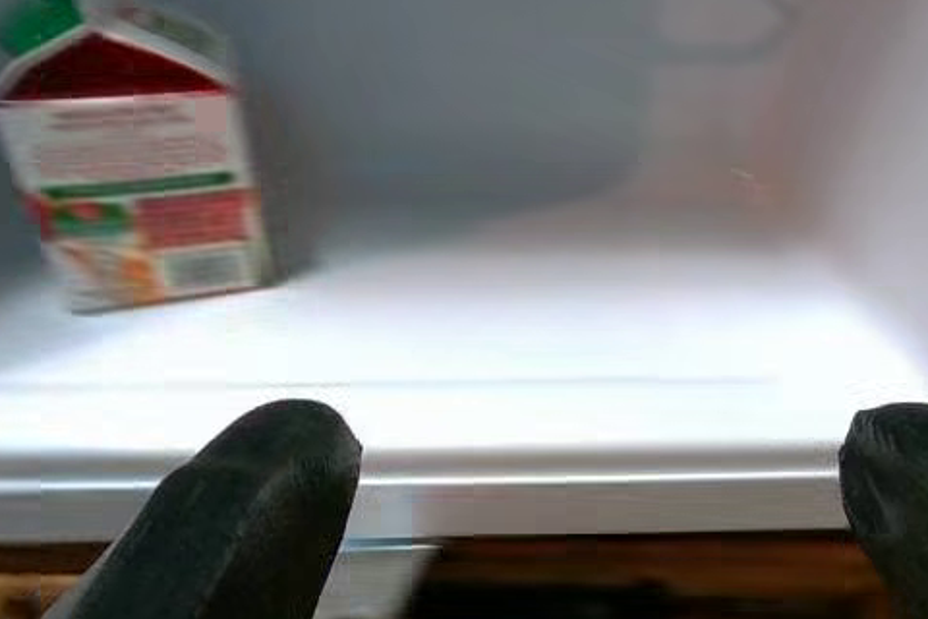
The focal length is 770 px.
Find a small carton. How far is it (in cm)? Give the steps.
Pixel: (126, 155)
Endpoints: (8, 160), (242, 108)
Size in pixels = sqrt((242 - 8)^2 + (160 - 108)^2) = 240 px
True size ≈ 7.2 cm
Depth = focal length * true size / size in pixels = 770 * 7.2 / 240 = 23.1 cm
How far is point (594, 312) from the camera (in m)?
0.278
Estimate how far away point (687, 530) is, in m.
0.226
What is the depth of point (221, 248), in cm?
26.8
